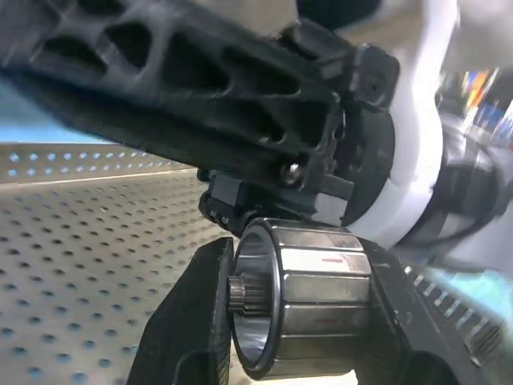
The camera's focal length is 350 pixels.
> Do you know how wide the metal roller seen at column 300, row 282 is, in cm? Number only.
2.8
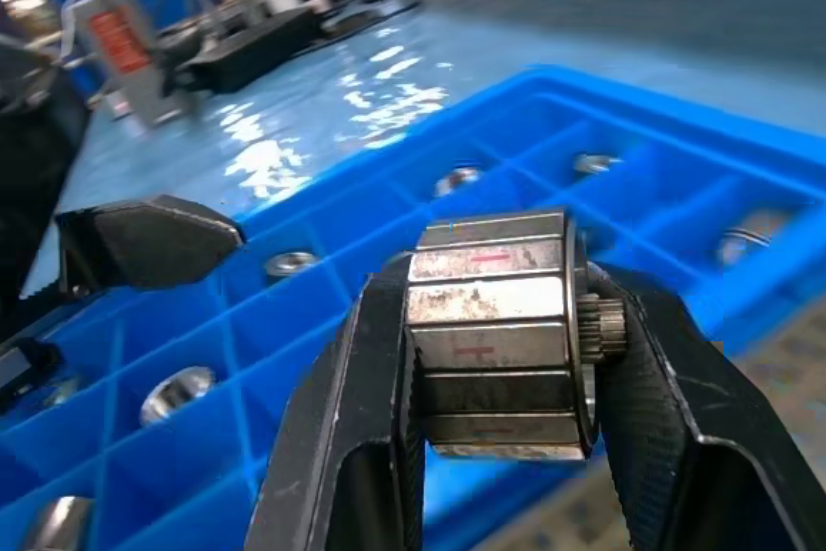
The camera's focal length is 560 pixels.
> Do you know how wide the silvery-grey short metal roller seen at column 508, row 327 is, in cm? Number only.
2.9
